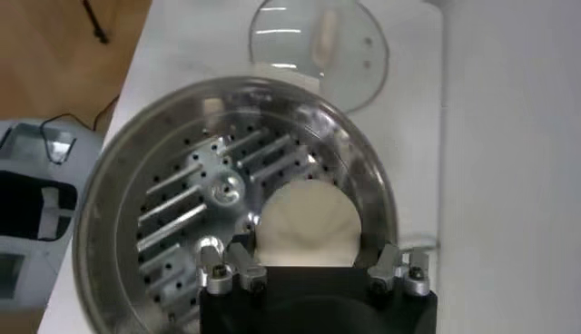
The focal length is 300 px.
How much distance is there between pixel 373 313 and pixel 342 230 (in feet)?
0.294

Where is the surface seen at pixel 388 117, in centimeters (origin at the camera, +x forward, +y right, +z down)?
(58.4, 18.7, -10.0)

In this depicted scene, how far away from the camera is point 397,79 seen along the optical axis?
0.608 m

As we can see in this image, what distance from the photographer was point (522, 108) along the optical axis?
43.0 cm

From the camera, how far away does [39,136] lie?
0.965 m

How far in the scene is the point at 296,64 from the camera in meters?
0.575

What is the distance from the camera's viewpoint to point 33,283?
0.844 m

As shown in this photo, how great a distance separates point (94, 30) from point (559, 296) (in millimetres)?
1634

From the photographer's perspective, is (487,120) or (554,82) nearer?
(554,82)

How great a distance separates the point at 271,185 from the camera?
35.8 cm

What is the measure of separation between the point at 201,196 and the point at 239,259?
19.6cm

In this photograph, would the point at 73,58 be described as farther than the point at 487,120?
Yes

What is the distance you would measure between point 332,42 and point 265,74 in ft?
0.898

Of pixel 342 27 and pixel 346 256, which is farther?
pixel 342 27

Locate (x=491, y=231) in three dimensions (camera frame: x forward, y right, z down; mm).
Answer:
(433, 291, 93)

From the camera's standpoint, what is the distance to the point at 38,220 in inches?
33.23

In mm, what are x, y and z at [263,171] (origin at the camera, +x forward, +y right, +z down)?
(361, -37, 3)

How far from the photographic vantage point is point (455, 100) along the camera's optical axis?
58.8 centimetres

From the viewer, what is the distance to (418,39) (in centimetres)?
64.3

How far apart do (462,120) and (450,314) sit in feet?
1.125

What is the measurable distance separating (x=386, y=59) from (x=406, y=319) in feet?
1.901

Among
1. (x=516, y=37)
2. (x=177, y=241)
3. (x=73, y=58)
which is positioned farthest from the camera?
(x=73, y=58)

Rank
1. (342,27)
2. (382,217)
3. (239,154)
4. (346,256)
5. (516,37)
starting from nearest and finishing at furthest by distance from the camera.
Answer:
(346,256)
(382,217)
(239,154)
(516,37)
(342,27)
